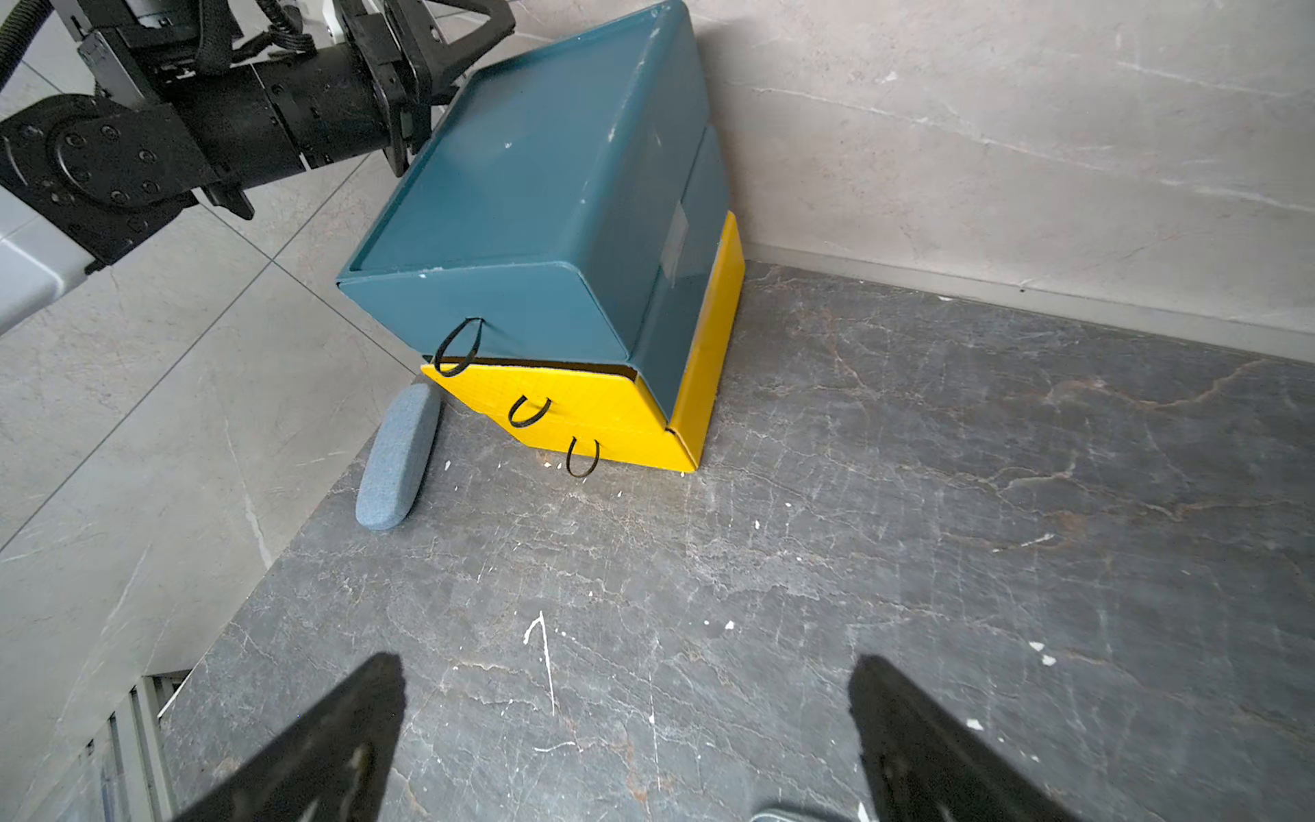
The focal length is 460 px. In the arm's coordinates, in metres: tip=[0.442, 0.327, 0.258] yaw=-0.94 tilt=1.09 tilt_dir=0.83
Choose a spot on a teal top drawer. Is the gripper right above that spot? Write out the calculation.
Teal top drawer: at (542, 186)
Where the gripper would land: (782, 725)
Offset right in the picture ≈ -0.065 m
Offset up in the picture ≈ 0.220 m
Picture right, in the arm's axes = (cos(yaw), sin(yaw)) = (cos(-0.94), sin(-0.94)) = (0.590, -0.808)
Picture up, in the arm's axes = (-sin(yaw), cos(yaw)) = (0.808, 0.590)
Move = offset right × picture right + offset up × picture up = -0.065 × (0.590, -0.808) + 0.220 × (0.808, 0.590) = (0.139, 0.182) m
New position = tip + move = (0.442, 0.327) + (0.139, 0.182) = (0.581, 0.509) m
Distance to move = √(0.139² + 0.182²) = 0.229 m
Lined up (within 0.02 m)? 0.229 ≥ 0.02, so no
